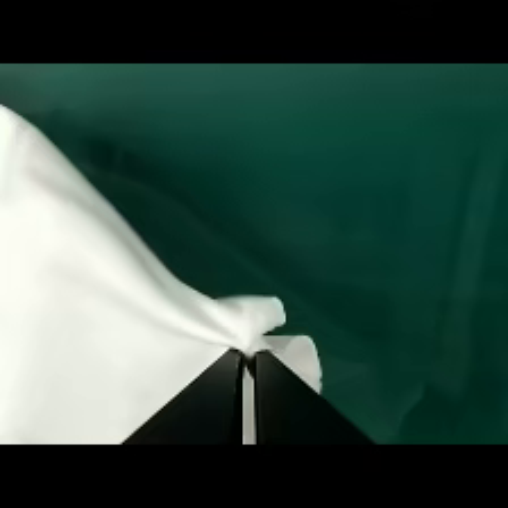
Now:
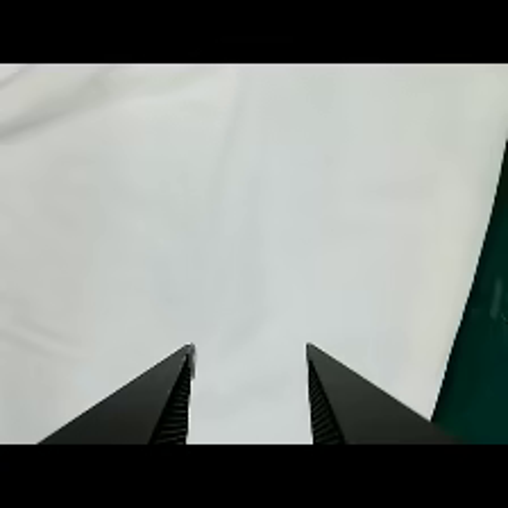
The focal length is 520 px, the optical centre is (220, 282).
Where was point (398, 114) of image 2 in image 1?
out of view
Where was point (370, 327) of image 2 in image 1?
out of view
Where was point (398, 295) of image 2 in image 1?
out of view
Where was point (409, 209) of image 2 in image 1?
out of view
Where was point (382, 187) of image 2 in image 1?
out of view
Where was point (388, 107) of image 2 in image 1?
out of view
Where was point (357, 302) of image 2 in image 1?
out of view
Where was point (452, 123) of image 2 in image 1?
out of view
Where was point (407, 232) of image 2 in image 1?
out of view
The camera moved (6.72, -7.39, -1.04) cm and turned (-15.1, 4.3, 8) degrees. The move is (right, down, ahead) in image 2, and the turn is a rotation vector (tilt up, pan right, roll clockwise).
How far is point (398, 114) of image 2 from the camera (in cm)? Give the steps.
In image 1: out of view, so can't triangulate
Estimated depth: about 28.8 cm
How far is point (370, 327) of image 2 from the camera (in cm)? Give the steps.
In image 1: out of view, so can't triangulate
Estimated depth: about 30.9 cm
